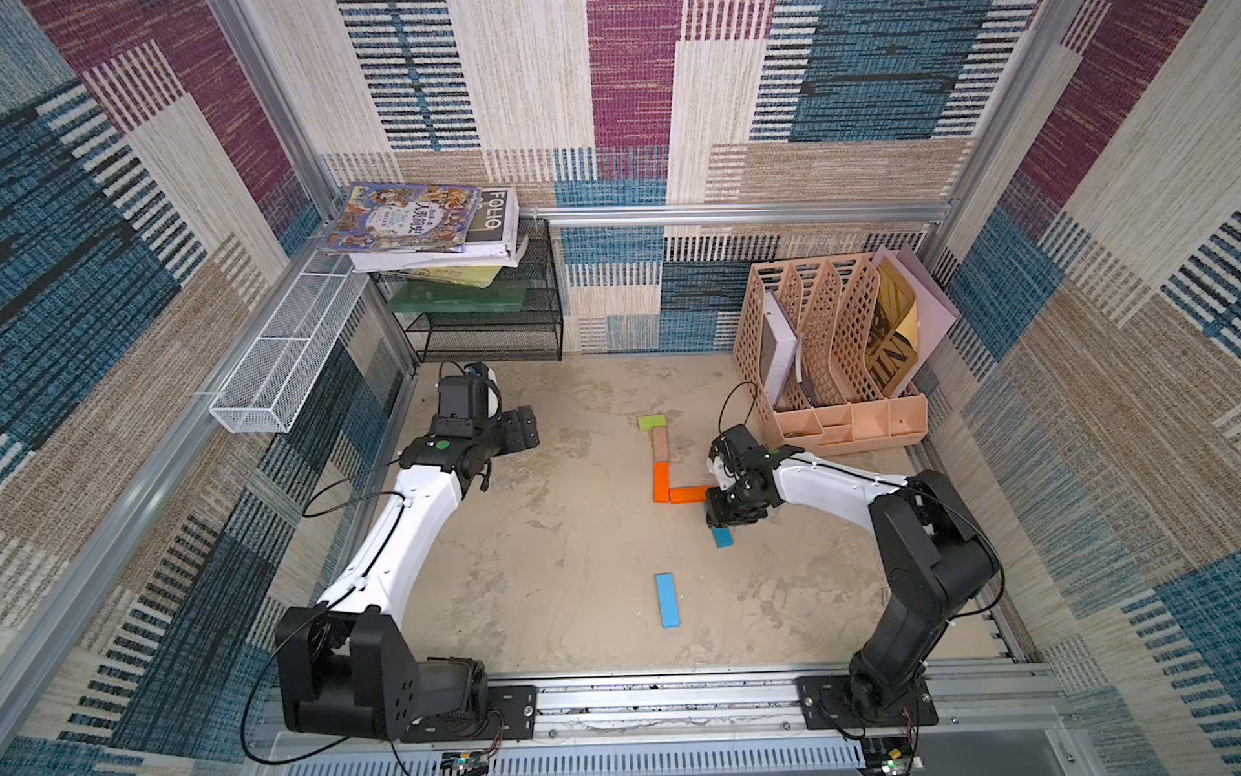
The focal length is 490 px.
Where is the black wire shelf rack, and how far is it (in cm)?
(438, 337), 121.0 cm
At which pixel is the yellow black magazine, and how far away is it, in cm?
(893, 346), 99.5 cm
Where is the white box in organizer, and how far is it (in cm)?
(778, 340), 96.0 cm
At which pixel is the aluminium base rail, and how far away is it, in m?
(991, 709), 0.757 m
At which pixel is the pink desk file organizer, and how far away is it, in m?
(810, 377), 1.150 m
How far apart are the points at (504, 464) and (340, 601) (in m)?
0.613
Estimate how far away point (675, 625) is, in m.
0.839
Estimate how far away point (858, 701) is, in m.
0.681
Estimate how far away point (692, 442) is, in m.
1.061
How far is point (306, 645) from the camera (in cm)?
40.2
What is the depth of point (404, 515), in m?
0.501
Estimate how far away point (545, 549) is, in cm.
92.4
